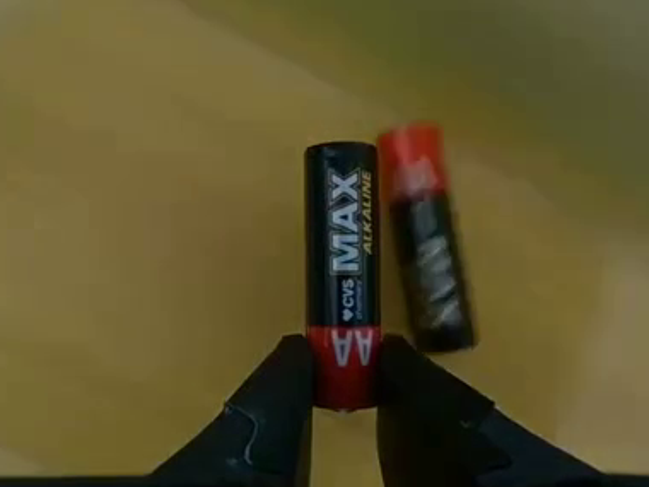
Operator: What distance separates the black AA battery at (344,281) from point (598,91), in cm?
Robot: 9.6 cm
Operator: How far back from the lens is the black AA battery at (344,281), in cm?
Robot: 9.9 cm
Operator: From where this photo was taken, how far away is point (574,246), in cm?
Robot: 14.3 cm
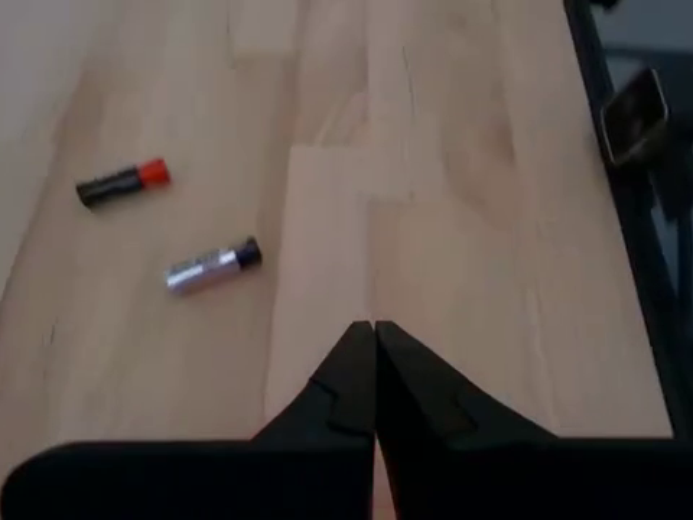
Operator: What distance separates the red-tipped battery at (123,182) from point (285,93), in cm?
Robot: 11.4 cm
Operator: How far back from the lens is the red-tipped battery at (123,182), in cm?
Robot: 24.9 cm
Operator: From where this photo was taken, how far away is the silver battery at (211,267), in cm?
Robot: 23.0 cm
